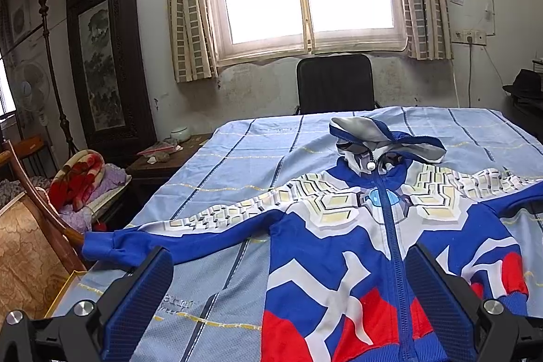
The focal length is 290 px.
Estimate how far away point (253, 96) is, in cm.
171.8
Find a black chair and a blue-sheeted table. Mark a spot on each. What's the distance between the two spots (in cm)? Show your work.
Black chair: at (334, 85), depth ~ 158.8 cm
Blue-sheeted table: at (206, 344), depth ~ 25.5 cm
Gap across the image ~ 73.7 cm
Depth gap = 158.8 - 25.5 = 133.3 cm
Distance = sqrt(gap across the image**2 + depth gap**2) = sqrt(73.7**2 + 133.3**2) = 152.3 cm
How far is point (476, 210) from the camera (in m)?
0.37
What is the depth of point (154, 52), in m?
1.64
